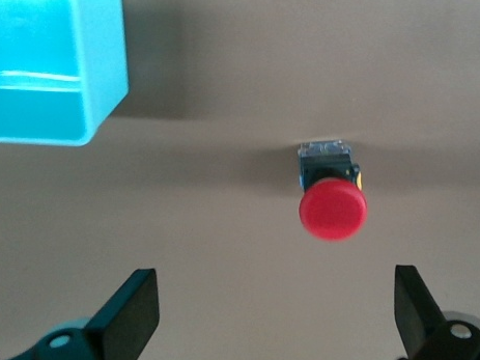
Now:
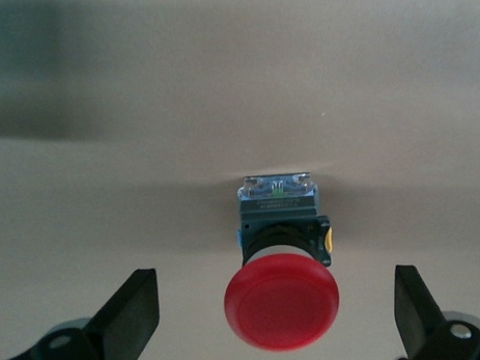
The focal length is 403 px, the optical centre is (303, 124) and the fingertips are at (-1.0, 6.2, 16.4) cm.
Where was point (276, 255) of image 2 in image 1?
[329, 182]
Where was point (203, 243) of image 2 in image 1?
[272, 189]
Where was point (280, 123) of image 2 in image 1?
[324, 106]
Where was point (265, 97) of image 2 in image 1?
[315, 88]
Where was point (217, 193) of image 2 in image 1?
[281, 154]
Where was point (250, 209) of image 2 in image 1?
[307, 161]
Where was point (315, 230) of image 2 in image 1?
[350, 174]
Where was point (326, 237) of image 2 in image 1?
[357, 178]
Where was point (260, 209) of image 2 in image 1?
[314, 161]
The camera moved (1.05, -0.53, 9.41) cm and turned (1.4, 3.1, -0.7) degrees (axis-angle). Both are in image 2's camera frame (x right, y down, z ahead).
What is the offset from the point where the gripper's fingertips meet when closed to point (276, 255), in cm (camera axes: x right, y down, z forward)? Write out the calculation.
Same point in image 1: (329, 182)
Lens distortion: small
Corrected for the turn = (329, 182) rotated by (-1.4, -3.1, 0.7) degrees = (306, 192)
Disparity in y = 192 - 255 = -63 px
Pixels from centre = 192 - 124 = 68 px
Depth = (focal length * move down - pixels from centre * move ahead) / disparity = (403 * (-0.53) - 68 * 9.41) / (-63) = (-213.59 - 639.88) / (-63) = -853.47 / (-63) = 13.5 cm
Right of the camera = (x - centre x) * depth / focal length = (276 - 303) * 13.5 / 403 = -0.9 cm
Down from the camera = (y - centre y) * depth / focal length = (255 - 124) * 13.5 / 403 = 4.4 cm
From the fingertips = (right, down, depth) - fingertips = (-0.9, 4.4, 13.5) - (-1.0, 6.2, 16.4) = (0.1, -1.8, -2.9) cm
Would the fingertips close on that exact spot? no
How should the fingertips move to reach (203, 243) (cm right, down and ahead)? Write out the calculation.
Same point in image 1: (272, 189)
Lens distortion: small
Corrected for the turn = (272, 189) rotated by (-1.4, -3.1, 0.7) degrees = (249, 199)
Disparity in x = 249 - 203 = 46 px
Pixels from centre = 249 - 303 = -54 px
Depth = (focal length * move right - pixels from centre * move ahead) / disparity = (403 * 1.05 - (-54) * 9.41) / 46 = (423.15 - (-508.14)) / 46 = 931.29 / 46 = 20.2 cm
Right of the camera = (x - centre x) * depth / focal length = (203 - 303) * 20.2 / 403 = -5.0 cm
Down from the camera = (y - centre y) * depth / focal length = (243 - 124) * 20.2 / 403 = 6.0 cm
From the fingertips = (right, down, depth) - fingertips = (-5.0, 6.0, 20.2) - (-1.0, 6.2, 16.4) = (-4.0, -0.2, 3.8) cm
Would the fingertips close on that exact spot? no
